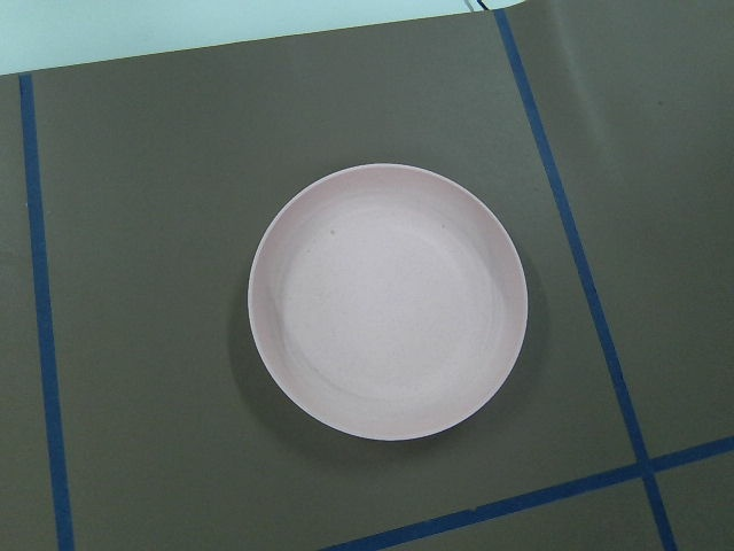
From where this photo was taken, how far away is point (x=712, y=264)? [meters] about 0.439 meters
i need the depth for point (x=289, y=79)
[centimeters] about 44.2 centimeters
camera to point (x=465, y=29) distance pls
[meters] about 0.470 meters
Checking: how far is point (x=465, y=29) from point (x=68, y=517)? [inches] about 19.2 inches
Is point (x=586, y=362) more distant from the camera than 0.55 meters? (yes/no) no
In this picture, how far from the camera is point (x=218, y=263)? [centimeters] about 40.1 centimeters
